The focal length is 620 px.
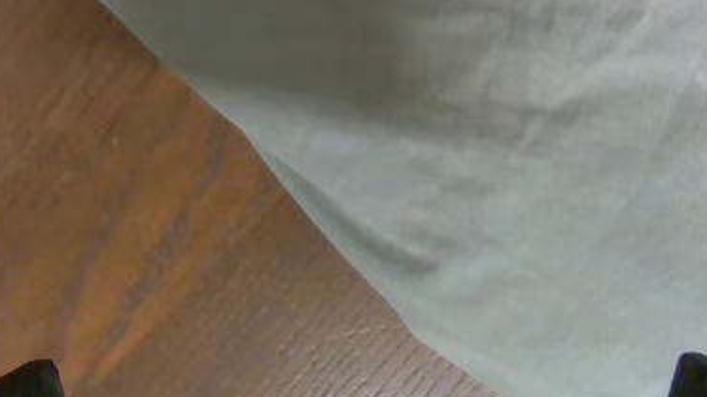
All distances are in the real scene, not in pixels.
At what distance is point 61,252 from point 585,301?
0.194m

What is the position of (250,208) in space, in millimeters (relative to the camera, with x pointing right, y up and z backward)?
(-39, -4, -235)

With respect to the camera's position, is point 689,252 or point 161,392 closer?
point 689,252

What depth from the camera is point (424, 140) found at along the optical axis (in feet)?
0.616

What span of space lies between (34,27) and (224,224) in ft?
0.351

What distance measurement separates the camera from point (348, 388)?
23.4 centimetres

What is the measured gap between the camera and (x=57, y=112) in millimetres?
239

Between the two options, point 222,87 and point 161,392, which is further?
point 161,392

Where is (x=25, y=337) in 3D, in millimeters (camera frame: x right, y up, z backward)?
(-130, -55, -245)

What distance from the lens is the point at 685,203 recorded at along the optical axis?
0.610ft

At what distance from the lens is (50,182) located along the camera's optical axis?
0.790 feet

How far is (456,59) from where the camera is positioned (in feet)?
0.604

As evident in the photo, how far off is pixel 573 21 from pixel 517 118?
0.034 metres

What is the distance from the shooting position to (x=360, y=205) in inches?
7.68

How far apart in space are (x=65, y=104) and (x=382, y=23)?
133mm

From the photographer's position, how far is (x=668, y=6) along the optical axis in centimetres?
18.3

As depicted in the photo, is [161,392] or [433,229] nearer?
[433,229]

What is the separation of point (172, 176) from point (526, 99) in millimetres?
134

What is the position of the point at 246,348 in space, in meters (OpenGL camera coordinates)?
(-0.041, -0.057, -0.237)

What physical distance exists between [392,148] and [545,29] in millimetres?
58

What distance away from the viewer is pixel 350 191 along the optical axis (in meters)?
0.195
